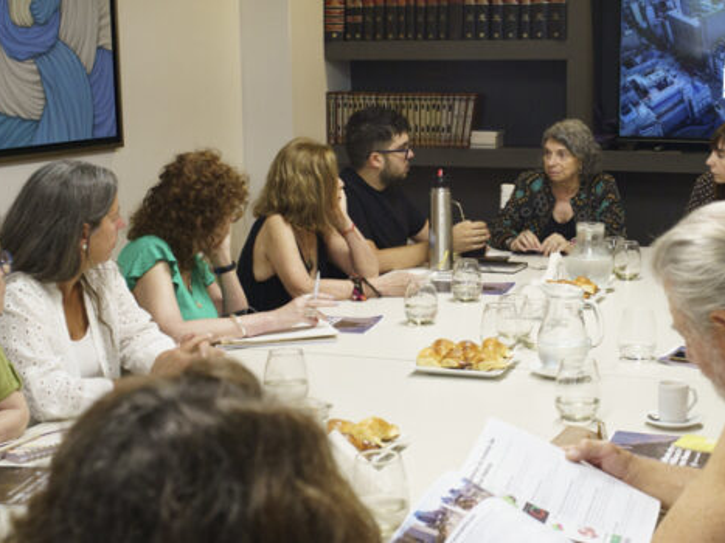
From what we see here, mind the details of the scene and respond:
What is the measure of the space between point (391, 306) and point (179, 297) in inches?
25.8

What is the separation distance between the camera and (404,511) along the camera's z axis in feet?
5.03

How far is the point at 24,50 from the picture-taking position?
4201 mm

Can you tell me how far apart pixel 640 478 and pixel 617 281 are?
218cm

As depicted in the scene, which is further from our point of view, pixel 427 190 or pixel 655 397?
pixel 427 190

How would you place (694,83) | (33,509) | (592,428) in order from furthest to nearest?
(694,83) > (592,428) > (33,509)

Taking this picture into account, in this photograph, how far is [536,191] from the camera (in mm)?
4757

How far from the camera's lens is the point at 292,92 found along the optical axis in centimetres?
561

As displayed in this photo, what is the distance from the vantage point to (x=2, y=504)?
67.8 inches

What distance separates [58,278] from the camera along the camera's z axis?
2487 millimetres

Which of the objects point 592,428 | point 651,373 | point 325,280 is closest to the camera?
point 592,428

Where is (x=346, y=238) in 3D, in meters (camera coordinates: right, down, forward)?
(-0.05, -0.12, 3.94)

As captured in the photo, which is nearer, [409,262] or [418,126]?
[409,262]

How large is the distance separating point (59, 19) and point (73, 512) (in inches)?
158

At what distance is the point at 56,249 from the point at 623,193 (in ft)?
12.9

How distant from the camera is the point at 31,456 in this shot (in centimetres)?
198

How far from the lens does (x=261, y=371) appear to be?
8.56ft

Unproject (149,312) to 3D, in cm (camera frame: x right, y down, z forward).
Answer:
(-59, 11, 308)

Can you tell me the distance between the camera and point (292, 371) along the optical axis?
6.59ft

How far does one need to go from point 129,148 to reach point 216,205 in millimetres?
1856

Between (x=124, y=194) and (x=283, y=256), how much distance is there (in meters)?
1.45

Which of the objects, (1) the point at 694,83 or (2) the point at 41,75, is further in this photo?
(1) the point at 694,83

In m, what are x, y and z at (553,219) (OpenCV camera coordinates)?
(0.82, -0.22, 4.72)
